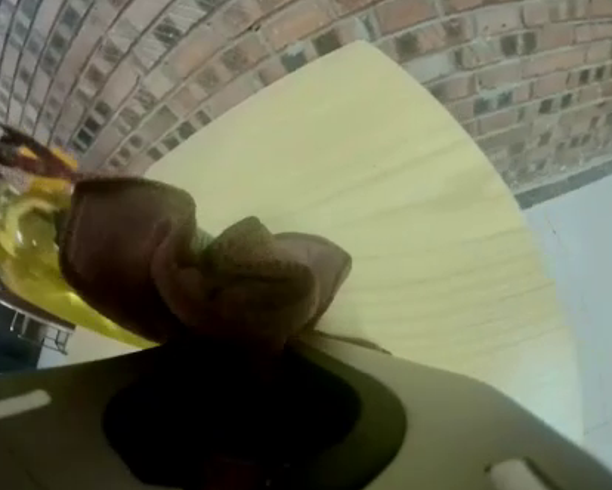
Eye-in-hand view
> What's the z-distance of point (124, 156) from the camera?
46.9 centimetres.
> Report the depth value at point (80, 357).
23.9 centimetres.
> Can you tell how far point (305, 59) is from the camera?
33.4 centimetres.
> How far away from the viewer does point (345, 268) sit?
14.4 centimetres.
